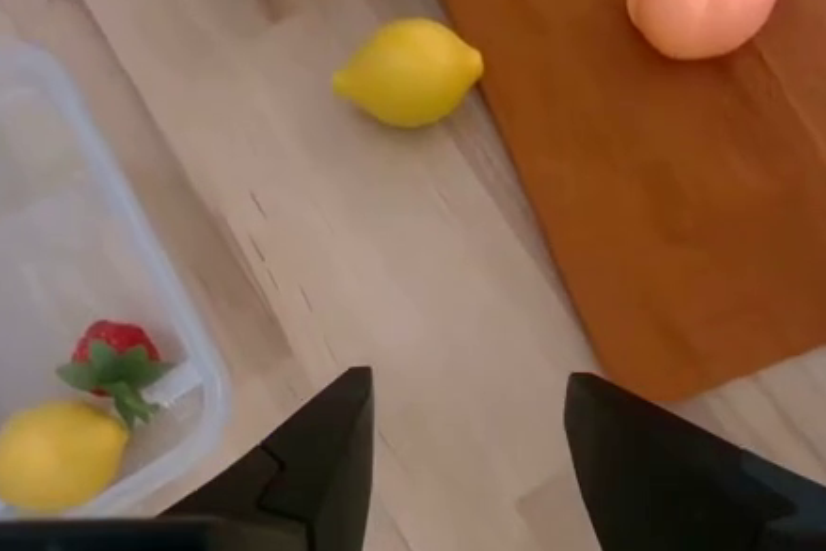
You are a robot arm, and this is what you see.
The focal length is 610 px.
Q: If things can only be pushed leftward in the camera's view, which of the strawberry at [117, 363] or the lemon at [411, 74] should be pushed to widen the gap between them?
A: the strawberry
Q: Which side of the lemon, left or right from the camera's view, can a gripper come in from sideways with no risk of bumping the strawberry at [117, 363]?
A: right
